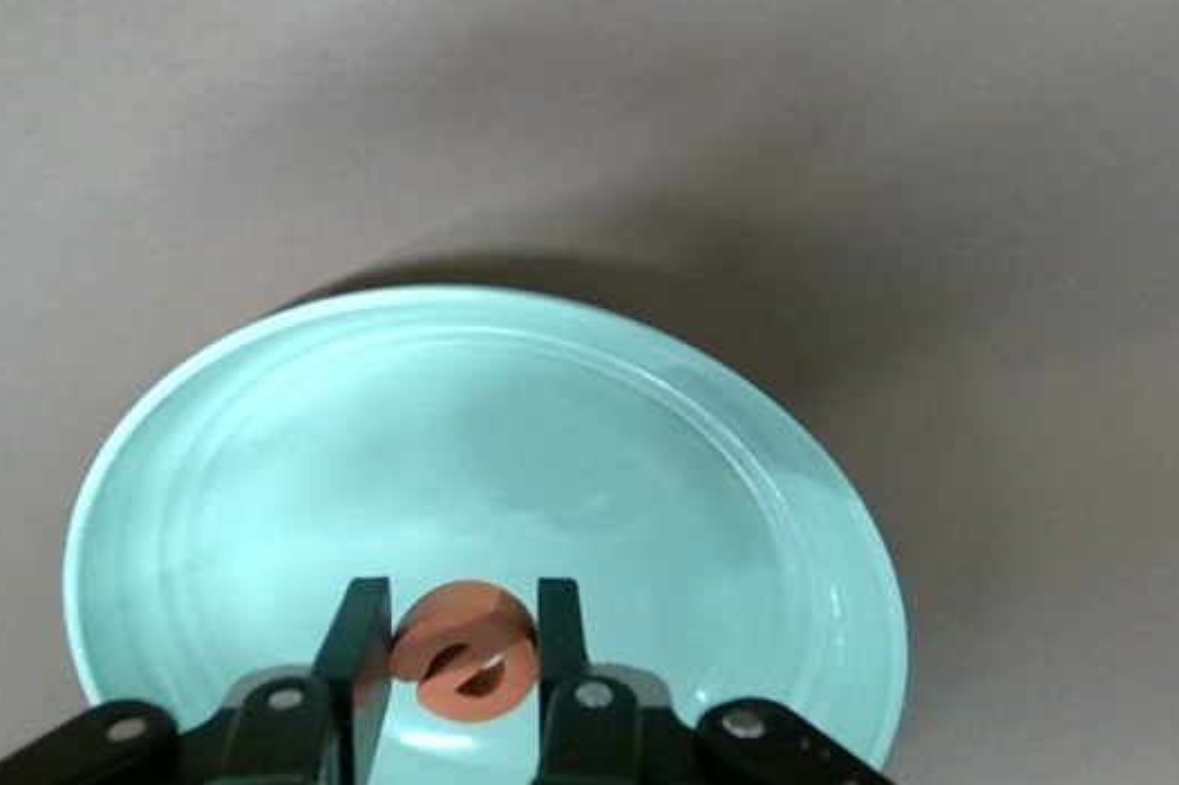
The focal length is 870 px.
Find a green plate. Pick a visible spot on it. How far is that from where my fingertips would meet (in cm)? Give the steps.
Where the fingertips would meet: pixel (460, 628), depth ≈ 16.4 cm
Green plate: pixel (426, 437), depth ≈ 20.3 cm
Ahead = object depth − fingertip depth = 20.3 − 16.4 = 3.9 cm
Right of the fingertips ≈ -1.0 cm
Down from the fingertips ≈ -3.0 cm
Straight-line distance = √(ahead² + right² + down²) = √(3.9² + (-1.0)² + (-3.0)²) = 5.0 cm
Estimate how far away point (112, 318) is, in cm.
20.7
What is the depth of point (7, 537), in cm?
23.3
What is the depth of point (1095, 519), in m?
0.204
